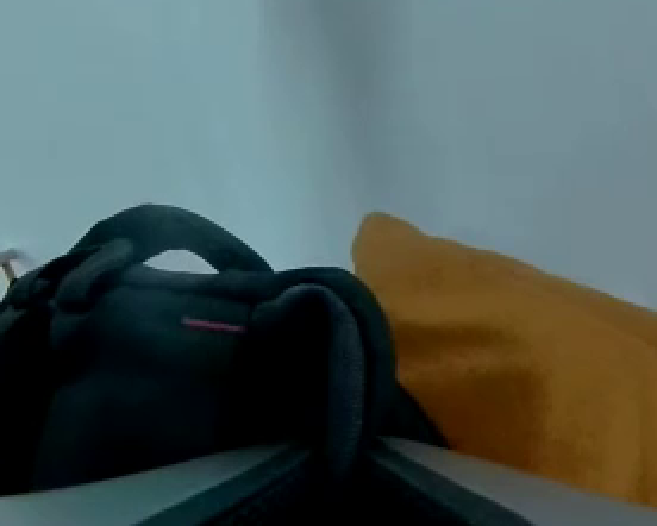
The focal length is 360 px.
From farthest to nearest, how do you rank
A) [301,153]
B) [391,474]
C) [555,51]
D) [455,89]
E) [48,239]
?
[48,239], [301,153], [455,89], [555,51], [391,474]

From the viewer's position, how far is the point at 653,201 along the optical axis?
166 millimetres

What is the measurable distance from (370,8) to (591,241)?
273 millimetres

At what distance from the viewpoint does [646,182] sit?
166 millimetres

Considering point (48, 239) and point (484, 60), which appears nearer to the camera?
point (484, 60)

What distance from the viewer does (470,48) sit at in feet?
0.76

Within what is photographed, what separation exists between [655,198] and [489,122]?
12.7 centimetres

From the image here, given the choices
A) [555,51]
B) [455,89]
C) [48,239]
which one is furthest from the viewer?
[48,239]

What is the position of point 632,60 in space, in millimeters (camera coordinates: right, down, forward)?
(166, -114, 146)

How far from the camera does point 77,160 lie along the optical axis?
27.28 inches

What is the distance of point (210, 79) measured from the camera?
23.68 inches

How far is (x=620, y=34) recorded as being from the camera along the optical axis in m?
0.14

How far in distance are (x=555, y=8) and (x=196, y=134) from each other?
28.49 inches

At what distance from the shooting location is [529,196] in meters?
0.24

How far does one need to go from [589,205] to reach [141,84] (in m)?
0.85

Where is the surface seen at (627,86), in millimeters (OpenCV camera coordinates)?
(167, -101, 154)

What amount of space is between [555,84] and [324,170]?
28.4cm

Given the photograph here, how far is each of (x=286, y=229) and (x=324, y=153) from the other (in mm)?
186

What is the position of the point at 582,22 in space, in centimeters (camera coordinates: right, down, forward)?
(14.6, -14.2, 16.0)

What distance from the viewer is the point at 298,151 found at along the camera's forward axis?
46.1 centimetres

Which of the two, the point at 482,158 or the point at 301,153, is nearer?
the point at 482,158

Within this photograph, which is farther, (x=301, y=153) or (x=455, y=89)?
(x=301, y=153)

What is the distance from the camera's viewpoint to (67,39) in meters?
0.60
